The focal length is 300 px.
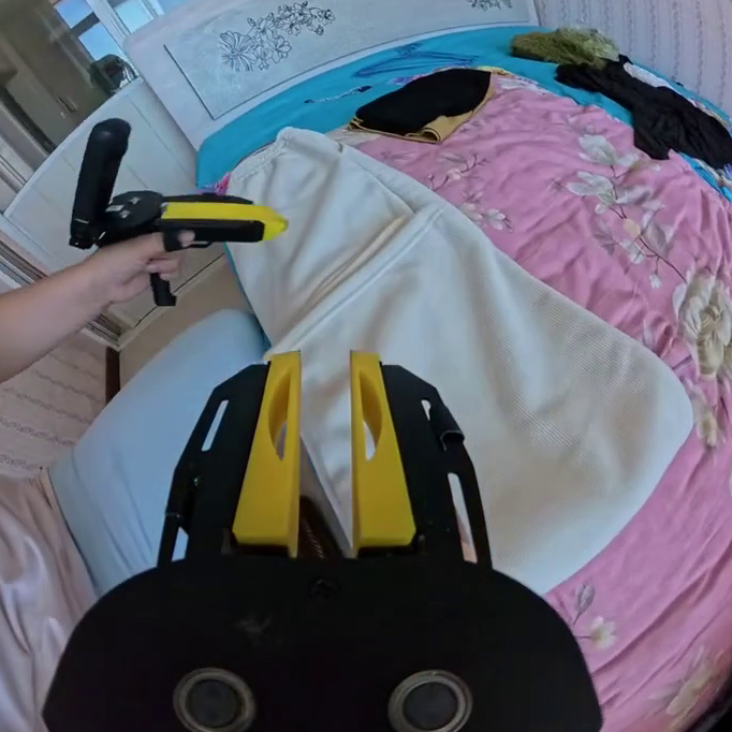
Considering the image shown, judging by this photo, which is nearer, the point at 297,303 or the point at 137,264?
the point at 137,264

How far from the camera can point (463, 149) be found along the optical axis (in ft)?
1.182

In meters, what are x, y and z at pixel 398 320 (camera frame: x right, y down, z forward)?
(0.028, -0.038, 0.250)

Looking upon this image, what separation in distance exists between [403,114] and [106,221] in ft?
1.609

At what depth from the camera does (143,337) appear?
1103 millimetres

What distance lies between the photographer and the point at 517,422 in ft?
0.713

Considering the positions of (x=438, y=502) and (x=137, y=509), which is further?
(x=137, y=509)

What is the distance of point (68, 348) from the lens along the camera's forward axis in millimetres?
801

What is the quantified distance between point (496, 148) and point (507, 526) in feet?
1.504

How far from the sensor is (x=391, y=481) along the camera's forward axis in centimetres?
7.2

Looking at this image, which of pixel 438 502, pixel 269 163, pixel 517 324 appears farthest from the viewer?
pixel 269 163

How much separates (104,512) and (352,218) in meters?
0.384

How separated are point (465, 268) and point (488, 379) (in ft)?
0.324

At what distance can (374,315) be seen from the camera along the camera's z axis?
256mm

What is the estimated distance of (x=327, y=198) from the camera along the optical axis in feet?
0.985

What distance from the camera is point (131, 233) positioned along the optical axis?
0.543 feet

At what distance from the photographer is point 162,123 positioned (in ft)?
2.015

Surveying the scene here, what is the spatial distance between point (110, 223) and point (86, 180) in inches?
1.60

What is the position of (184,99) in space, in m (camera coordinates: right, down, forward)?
(-0.481, -0.746, 0.524)

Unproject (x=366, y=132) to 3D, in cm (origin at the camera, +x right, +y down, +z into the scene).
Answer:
(1.3, -41.5, 44.0)

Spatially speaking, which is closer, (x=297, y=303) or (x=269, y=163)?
(x=297, y=303)

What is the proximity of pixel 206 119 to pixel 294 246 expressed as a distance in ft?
2.465

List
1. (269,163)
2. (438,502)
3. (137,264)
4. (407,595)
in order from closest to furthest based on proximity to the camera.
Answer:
1. (407,595)
2. (438,502)
3. (137,264)
4. (269,163)
